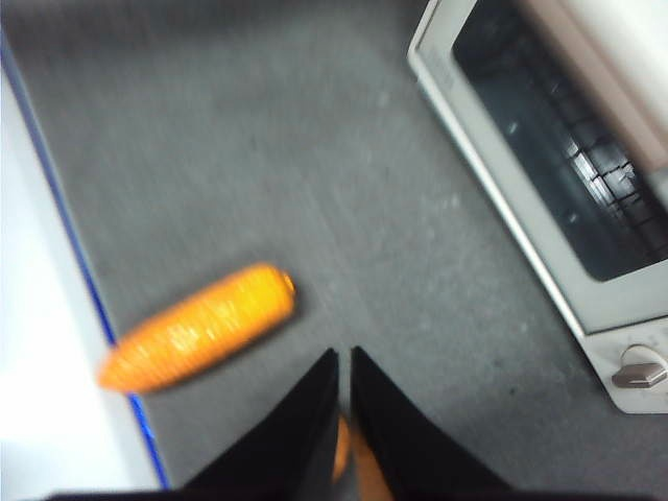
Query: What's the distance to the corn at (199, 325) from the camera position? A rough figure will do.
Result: about 31 centimetres
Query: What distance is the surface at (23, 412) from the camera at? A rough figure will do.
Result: about 31 centimetres
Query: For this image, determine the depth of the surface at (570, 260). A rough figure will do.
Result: about 36 centimetres
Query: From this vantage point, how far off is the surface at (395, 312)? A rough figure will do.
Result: about 38 centimetres
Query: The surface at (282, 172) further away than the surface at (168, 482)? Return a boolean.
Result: true
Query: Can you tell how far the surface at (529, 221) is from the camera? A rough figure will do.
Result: about 38 centimetres
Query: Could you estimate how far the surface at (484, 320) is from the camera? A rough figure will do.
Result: about 40 centimetres
